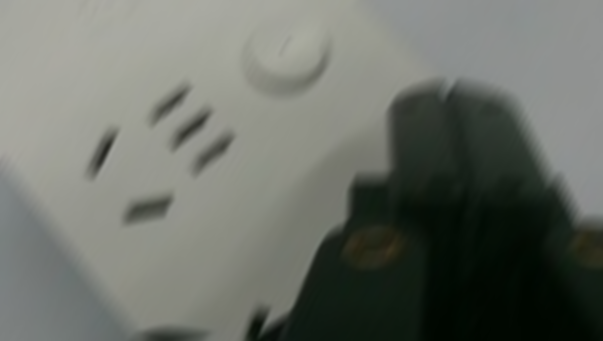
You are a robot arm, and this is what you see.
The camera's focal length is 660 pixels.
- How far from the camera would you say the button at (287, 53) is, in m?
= 0.121
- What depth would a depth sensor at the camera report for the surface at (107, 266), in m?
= 0.114
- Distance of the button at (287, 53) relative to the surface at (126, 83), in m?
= 0.030
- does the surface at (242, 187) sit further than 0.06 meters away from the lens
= Yes
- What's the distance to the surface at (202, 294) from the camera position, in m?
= 0.111
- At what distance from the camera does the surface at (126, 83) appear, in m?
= 0.125
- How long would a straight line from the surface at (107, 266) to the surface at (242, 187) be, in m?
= 0.025
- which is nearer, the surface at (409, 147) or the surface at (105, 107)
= surface at (409, 147)
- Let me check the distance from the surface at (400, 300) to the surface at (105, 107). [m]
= 0.076
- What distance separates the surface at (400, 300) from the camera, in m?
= 0.068
